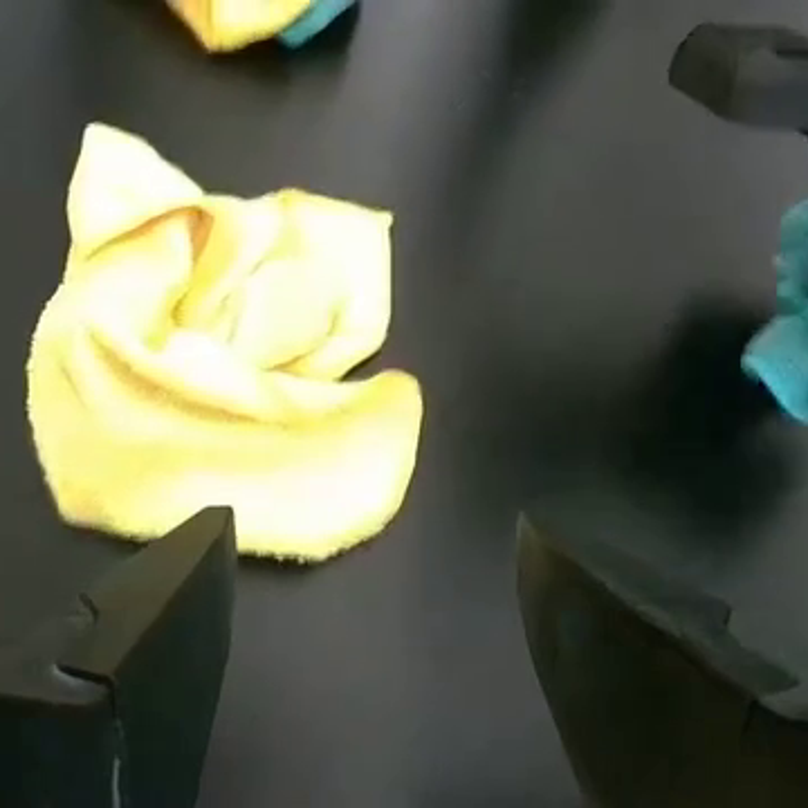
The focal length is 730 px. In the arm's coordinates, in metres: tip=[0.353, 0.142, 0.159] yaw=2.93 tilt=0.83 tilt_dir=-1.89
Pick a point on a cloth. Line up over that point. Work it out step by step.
Cloth: at (216, 310)
Going straight down, the gripper lands at: (287, 667)
Offset right in the image ≈ -0.033 m
Offset up in the image ≈ 0.126 m
Image right, in the arm's axes = (cos(yaw), sin(yaw)) = (cos(2.93), sin(2.93)) = (-0.978, 0.210)
Image up, in the arm's axes = (-sin(yaw), cos(yaw)) = (-0.210, -0.978)
Move = offset right · image right + offset up · image up = -0.033 · (-0.978, 0.210) + 0.126 · (-0.210, -0.978) = (0.006, -0.130) m
New position = tip + move = (0.353, 0.142) + (0.006, -0.130) = (0.359, 0.012) m
Distance to move = √(0.006² + (-0.130)²) = 0.130 m
Already lined up (within 0.02 m)? 0.130 ≥ 0.02, so no
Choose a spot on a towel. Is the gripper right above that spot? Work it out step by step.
Towel: at (223, 32)
Going straight down, the gripper lands at: (287, 667)
Offset right in the image ≈ -0.040 m
Offset up in the image ≈ 0.291 m
Image right, in the arm's axes = (cos(yaw), sin(yaw)) = (cos(2.93), sin(2.93)) = (-0.978, 0.210)
Image up, in the arm's axes = (-sin(yaw), cos(yaw)) = (-0.210, -0.978)
Move = offset right · image right + offset up · image up = -0.040 · (-0.978, 0.210) + 0.291 · (-0.210, -0.978) = (-0.022, -0.293) m
New position = tip + move = (0.353, 0.142) + (-0.022, -0.293) = (0.331, -0.151) m
Distance to move = √((-0.022)² + (-0.293)²) = 0.294 m
Lined up (within 0.02 m)? 0.294 ≥ 0.02, so no
